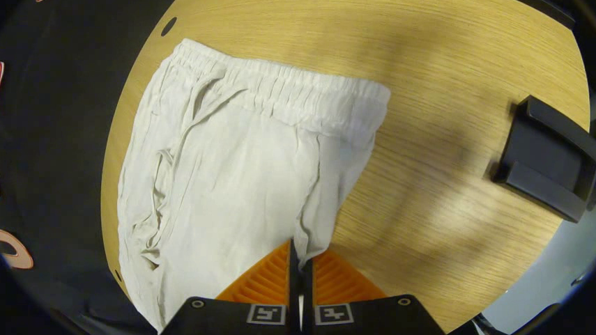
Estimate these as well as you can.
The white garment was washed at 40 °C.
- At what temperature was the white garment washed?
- The white garment was washed at 40 °C.
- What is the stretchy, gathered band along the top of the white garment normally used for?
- It holds the garment up snugly around the wearer's waist.
- Estimate depth: the trousers @ 226,171. (Unit: centimeters) Format: JSON
- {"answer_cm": 17.7}
- which is deeper the elasticated waistband @ 288,91 or the wooden table @ 442,67
Format: JSON
- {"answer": "elasticated waistband"}
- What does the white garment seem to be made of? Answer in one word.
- Fabric
- Need the closer of the spot at pixel 433,201 and the spot at pixel 189,146 to the camera. Format: JSON
- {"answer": "spot at pixel 433,201"}
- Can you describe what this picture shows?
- A gripper with orange fingers is at the edge of a white garment with a gathered waistband, which lies on a rounded wood-grain table with a black plastic object at the right.
